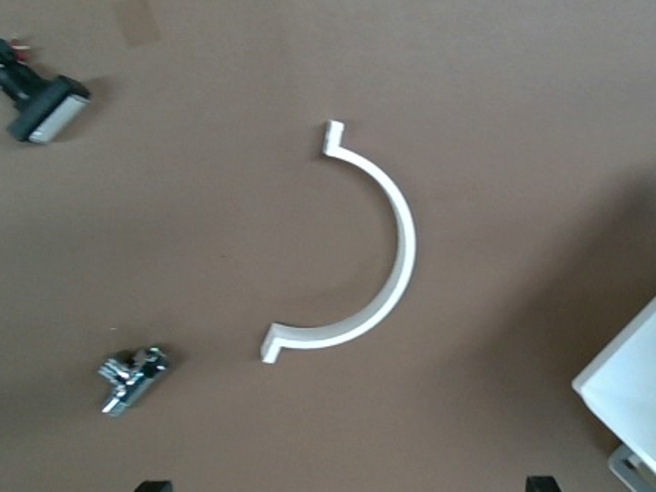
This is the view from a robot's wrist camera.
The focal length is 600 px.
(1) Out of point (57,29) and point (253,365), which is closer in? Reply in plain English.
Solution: Point (57,29) is nearer.
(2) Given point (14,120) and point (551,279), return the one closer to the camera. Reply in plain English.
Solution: Looks like point (14,120).
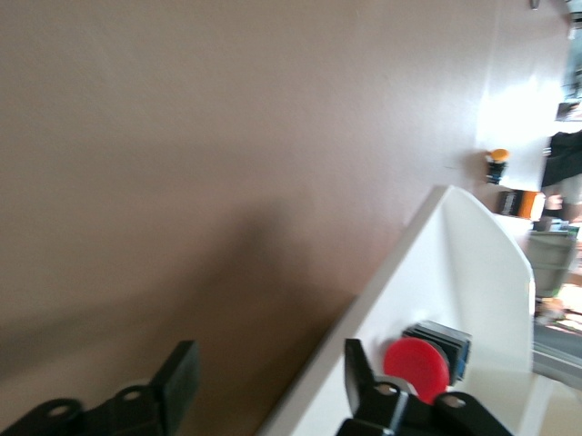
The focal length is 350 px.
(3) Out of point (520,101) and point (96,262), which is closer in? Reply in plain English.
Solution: Point (96,262) is nearer.
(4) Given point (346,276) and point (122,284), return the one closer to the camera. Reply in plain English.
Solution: Looks like point (122,284).
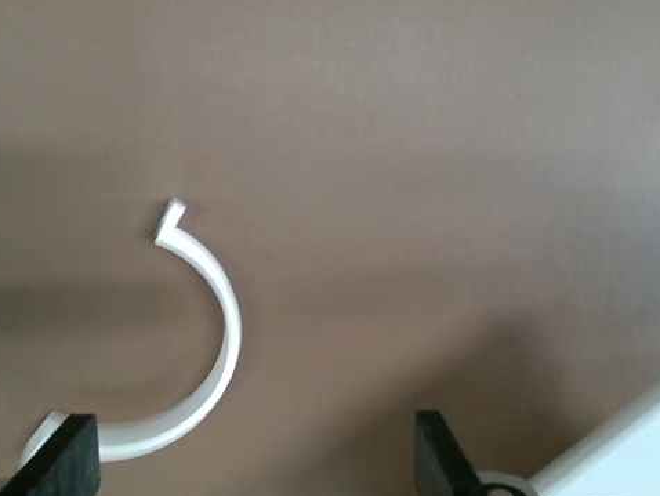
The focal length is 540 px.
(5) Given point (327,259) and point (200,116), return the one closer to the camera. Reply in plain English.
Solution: Looks like point (200,116).
